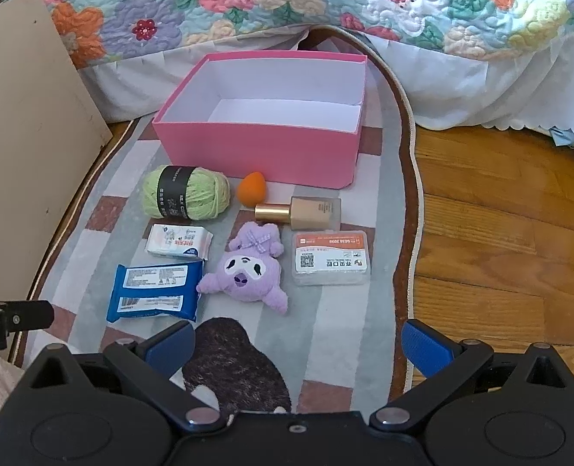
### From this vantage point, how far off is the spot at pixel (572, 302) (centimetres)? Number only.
32.3

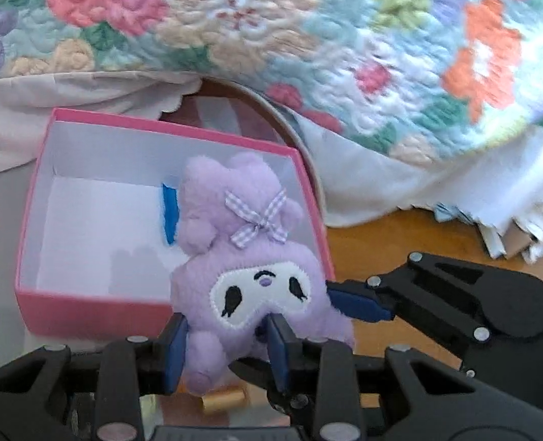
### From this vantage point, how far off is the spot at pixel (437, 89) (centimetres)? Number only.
37.8

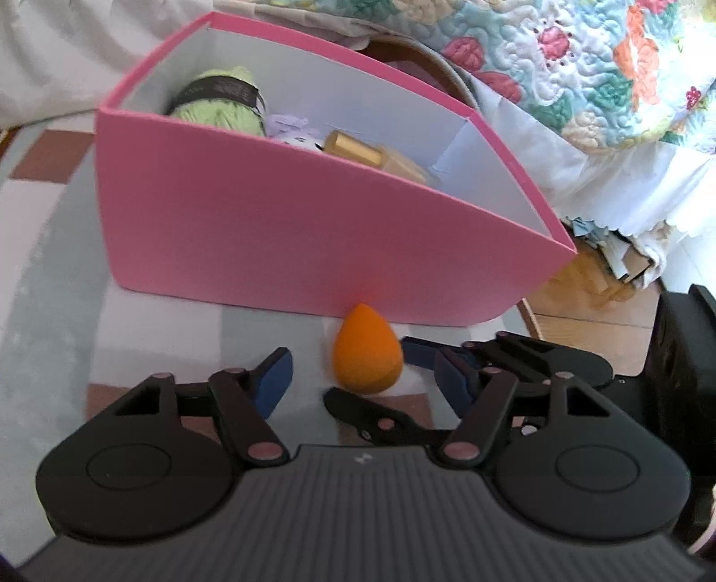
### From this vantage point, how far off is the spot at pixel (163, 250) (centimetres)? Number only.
13.6

